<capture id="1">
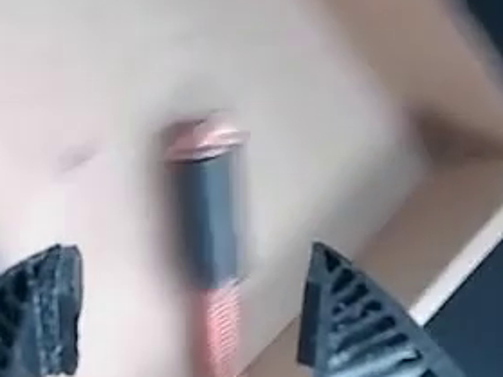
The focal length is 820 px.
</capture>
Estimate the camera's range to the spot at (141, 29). 9.0 inches
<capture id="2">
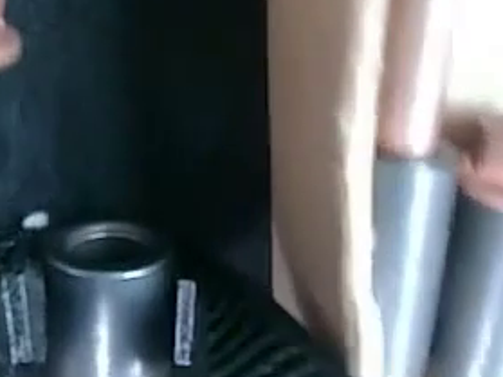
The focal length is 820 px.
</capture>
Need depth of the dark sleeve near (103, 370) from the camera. 4.7 inches
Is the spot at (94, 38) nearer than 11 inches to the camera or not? yes
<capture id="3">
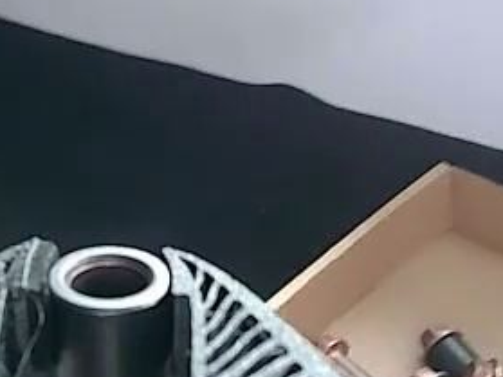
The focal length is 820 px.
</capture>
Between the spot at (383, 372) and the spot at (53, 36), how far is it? 21.2 inches
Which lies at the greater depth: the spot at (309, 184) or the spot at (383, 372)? the spot at (309, 184)
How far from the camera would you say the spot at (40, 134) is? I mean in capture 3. 25.4 inches
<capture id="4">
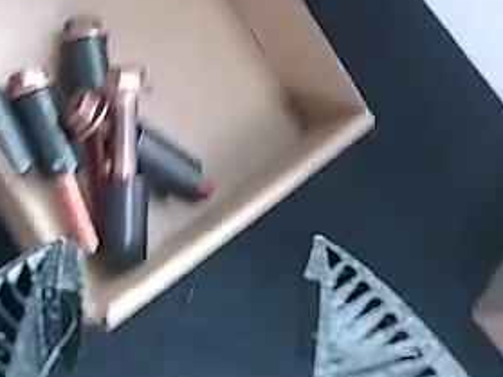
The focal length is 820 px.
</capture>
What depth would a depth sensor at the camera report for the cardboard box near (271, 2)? 15.2 inches
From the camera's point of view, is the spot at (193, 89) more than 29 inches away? no
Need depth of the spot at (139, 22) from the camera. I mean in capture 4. 14.7 inches
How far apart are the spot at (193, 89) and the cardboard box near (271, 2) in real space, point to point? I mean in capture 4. 2.2 inches
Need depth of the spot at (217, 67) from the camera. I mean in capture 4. 15.3 inches
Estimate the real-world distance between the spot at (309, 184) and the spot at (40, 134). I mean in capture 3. 8.9 inches
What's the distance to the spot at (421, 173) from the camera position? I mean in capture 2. 5.1 inches
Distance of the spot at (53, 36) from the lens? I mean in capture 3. 32.0 inches
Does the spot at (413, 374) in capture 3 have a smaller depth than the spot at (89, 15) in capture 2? no
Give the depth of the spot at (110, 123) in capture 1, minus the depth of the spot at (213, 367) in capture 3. 4.8 inches
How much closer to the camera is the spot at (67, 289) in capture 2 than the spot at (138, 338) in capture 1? 4.6 inches
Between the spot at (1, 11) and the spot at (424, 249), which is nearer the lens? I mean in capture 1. the spot at (1, 11)
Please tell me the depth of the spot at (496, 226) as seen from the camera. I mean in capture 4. 19.2 inches
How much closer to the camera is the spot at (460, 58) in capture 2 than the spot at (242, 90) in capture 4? 10.1 inches
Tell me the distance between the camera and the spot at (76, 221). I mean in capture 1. 8.8 inches
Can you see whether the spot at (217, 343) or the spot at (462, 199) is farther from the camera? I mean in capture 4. the spot at (462, 199)
